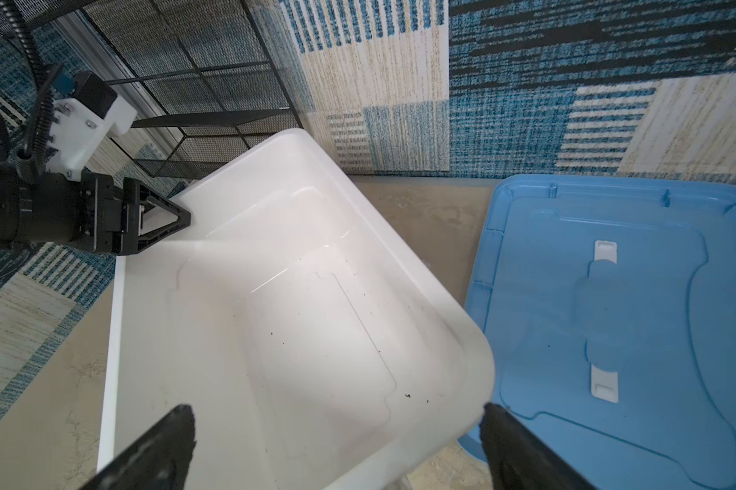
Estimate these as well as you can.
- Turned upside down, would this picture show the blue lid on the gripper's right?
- No.
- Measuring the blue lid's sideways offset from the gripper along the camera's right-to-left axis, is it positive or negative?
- Negative.
